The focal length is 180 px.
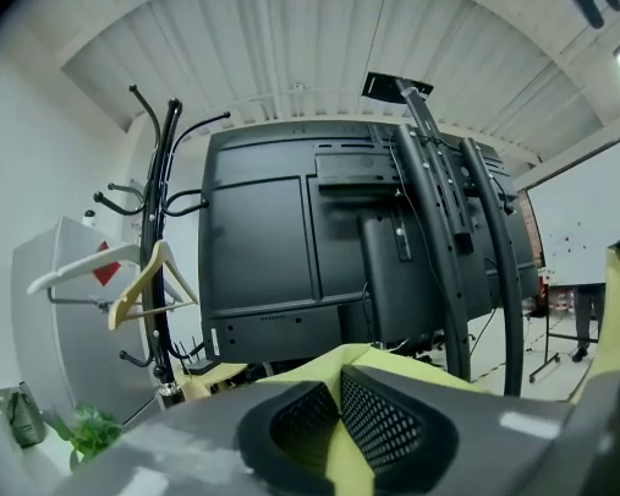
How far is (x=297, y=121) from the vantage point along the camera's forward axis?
1.831ft

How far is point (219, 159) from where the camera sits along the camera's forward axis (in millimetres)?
500

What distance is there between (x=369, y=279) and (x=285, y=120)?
2.081m

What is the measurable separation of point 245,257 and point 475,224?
0.661 m

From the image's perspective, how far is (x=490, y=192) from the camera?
33.3 cm

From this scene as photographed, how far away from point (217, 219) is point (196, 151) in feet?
6.692

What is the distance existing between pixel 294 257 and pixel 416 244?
0.289m

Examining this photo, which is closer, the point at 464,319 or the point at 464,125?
the point at 464,319

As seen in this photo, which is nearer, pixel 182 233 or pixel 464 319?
pixel 464 319

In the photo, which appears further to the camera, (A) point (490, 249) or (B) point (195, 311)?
(B) point (195, 311)

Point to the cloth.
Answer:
(347, 473)

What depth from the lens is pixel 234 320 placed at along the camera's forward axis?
36.7cm

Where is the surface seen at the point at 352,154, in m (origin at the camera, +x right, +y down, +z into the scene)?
(0.093, -0.214, 0.396)

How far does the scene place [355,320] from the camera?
0.379 meters

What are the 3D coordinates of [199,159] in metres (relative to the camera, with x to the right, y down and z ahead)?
(-1.251, -1.013, 1.901)

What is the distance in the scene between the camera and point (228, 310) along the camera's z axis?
1.283 ft

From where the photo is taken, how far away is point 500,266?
1.011 ft

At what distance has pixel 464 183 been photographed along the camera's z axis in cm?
38.8
